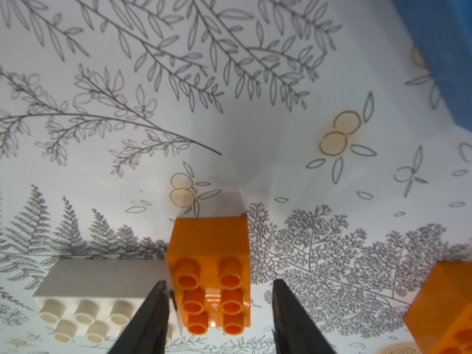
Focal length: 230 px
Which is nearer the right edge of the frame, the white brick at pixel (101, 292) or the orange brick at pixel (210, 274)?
the orange brick
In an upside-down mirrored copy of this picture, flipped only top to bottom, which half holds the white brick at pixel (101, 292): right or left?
left
